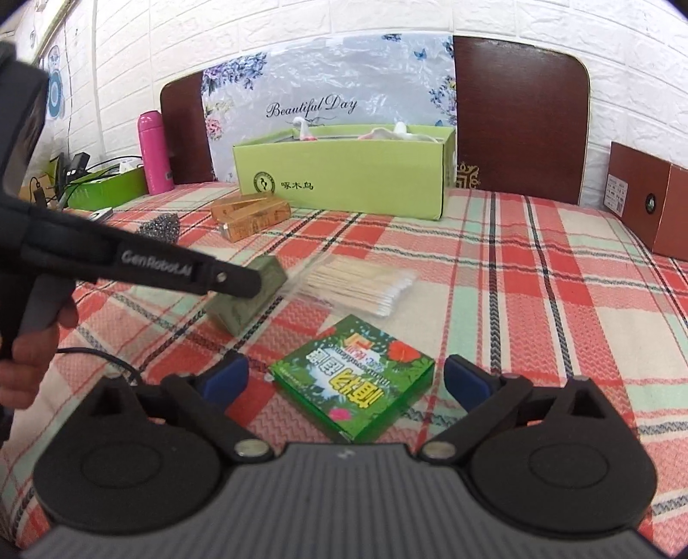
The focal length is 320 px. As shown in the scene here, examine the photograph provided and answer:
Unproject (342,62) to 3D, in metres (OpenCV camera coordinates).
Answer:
(-0.003, -0.348, 0.430)

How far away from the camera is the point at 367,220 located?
0.358 meters

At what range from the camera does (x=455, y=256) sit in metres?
0.284

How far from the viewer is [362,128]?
471mm

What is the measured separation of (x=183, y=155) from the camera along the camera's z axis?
0.640 m

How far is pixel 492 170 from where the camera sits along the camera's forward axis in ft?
1.430

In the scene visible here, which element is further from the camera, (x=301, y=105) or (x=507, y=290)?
(x=301, y=105)

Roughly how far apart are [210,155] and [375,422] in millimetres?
656

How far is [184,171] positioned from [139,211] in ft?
0.692

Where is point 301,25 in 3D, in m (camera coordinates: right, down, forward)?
(-0.076, -0.450, 0.434)

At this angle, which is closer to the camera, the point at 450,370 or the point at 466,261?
the point at 450,370

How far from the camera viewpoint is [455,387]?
4.59 inches

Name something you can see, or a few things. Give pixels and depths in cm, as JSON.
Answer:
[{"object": "pink bottle", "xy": [155, 151], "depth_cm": 58.8}, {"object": "flat green printed box", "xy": [353, 379], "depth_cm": 13.6}]

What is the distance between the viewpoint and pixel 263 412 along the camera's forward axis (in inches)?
5.92

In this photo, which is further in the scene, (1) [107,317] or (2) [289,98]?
(2) [289,98]

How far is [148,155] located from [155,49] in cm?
29.8

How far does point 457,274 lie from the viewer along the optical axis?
0.844ft

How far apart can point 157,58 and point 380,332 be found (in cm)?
84.6
